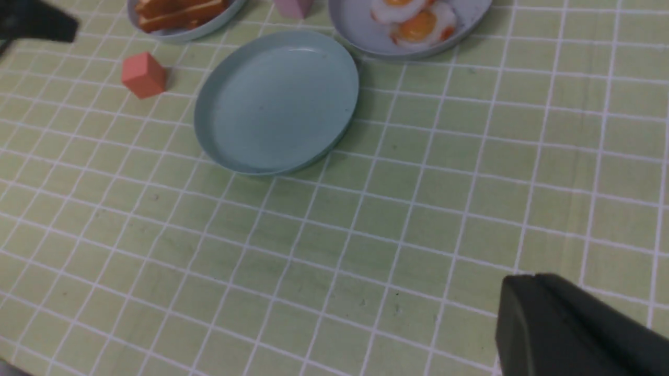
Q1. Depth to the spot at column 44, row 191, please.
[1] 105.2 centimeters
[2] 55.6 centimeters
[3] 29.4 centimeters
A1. [2]

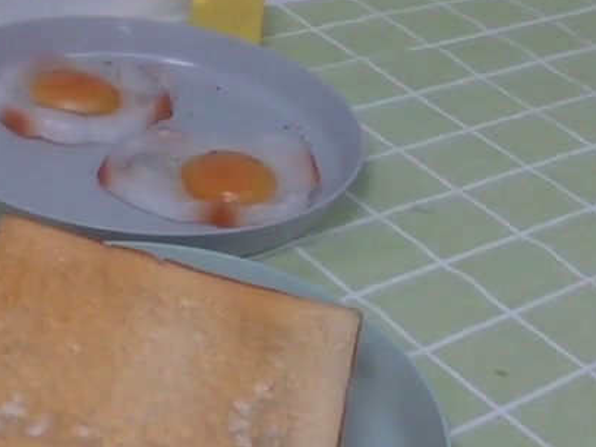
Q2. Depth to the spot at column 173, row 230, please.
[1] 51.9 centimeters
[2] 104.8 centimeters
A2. [1]

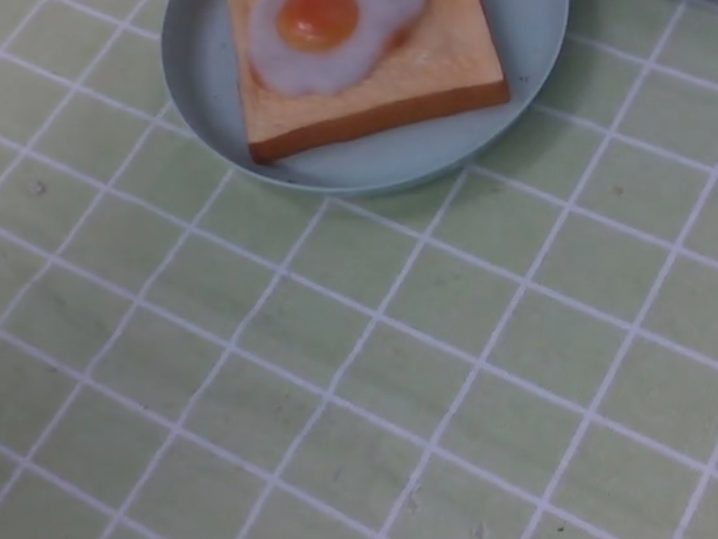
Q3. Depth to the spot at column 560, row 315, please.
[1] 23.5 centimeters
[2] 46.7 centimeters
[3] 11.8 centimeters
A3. [2]

